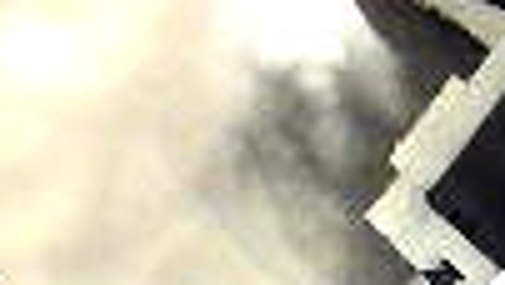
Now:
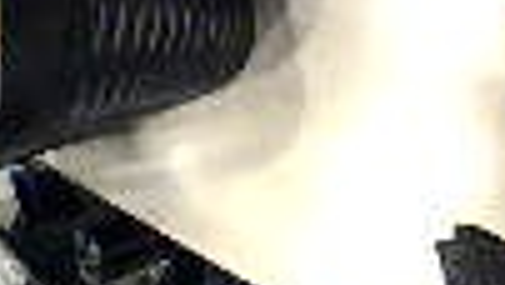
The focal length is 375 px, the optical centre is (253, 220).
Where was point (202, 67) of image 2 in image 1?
out of view
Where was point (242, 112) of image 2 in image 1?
out of view
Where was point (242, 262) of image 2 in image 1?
out of view
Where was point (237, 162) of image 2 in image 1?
out of view
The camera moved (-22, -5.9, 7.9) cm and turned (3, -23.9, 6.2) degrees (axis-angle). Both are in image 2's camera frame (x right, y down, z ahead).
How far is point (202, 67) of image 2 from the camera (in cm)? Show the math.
In image 1: out of view, so can't triangulate
Depth by eye ≈ 17.5 cm
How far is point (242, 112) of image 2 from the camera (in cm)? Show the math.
In image 1: out of view, so can't triangulate
Depth by eye ≈ 21.7 cm
